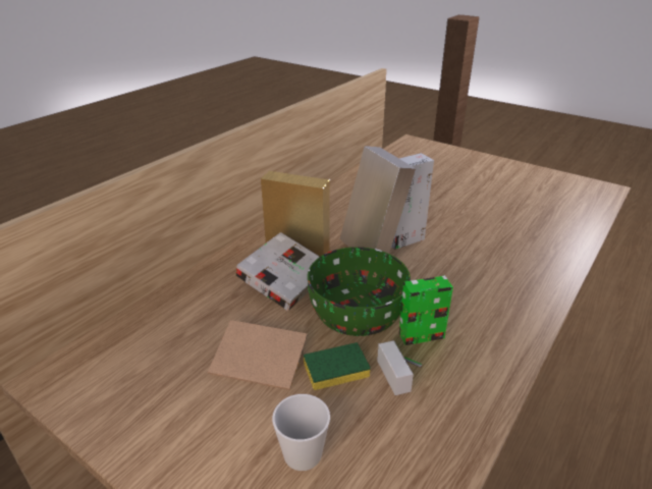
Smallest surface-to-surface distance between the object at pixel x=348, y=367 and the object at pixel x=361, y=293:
0.03 m
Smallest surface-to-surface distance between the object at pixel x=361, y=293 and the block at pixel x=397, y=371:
0.05 m
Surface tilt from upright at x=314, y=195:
0°
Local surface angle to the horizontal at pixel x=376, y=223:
75°
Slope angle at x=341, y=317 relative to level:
84°
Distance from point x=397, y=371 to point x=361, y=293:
0.27 m
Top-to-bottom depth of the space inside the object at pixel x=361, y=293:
0.08 m
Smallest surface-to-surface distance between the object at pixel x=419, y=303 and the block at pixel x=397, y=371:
0.04 m
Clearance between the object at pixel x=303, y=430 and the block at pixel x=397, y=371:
0.16 m
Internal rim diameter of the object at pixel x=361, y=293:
0.20 m
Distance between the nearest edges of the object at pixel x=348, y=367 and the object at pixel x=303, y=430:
0.09 m
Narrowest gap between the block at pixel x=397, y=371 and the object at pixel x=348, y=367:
0.03 m
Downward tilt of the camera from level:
33°
